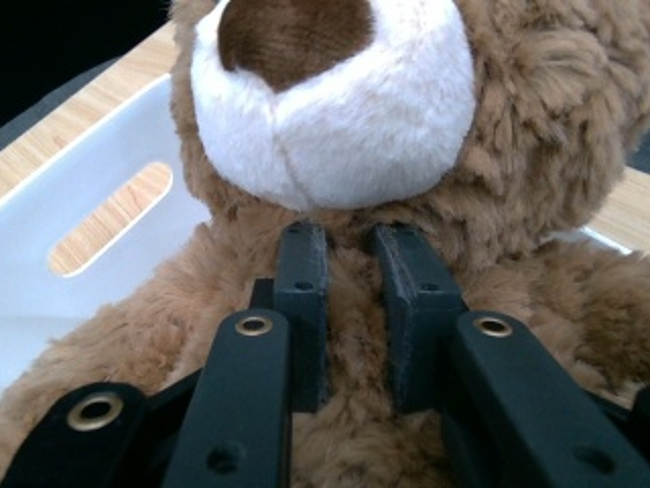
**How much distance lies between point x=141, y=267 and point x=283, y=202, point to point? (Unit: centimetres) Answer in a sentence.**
In the real scene, point x=141, y=267 and point x=283, y=202 are separated by 20.9 cm, point to point.

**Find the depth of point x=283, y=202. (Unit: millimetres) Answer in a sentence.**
In this image, the depth of point x=283, y=202 is roughly 100 mm.

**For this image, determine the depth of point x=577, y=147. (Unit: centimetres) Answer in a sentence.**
Along the camera's viewing axis, point x=577, y=147 is 9.1 cm out.

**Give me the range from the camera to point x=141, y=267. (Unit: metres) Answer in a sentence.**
The camera is separated from point x=141, y=267 by 0.278 m.

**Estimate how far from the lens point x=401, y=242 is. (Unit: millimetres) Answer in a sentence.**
From the viewpoint of this photo, point x=401, y=242 is 91 mm away.

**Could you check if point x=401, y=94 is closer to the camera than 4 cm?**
no

